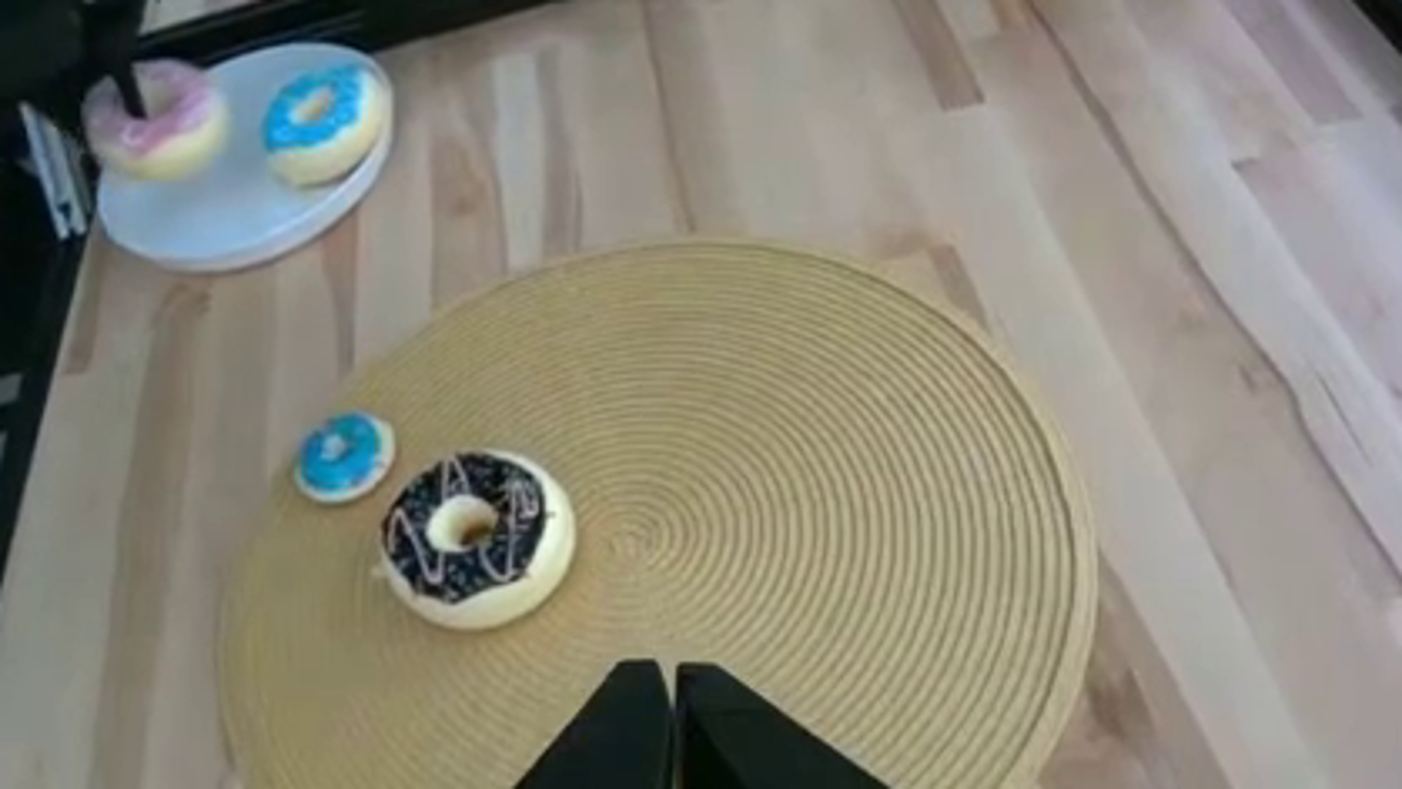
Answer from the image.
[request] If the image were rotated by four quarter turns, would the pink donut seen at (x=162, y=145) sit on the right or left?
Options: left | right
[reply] left
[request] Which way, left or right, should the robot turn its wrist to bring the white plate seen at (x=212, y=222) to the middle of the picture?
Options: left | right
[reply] left
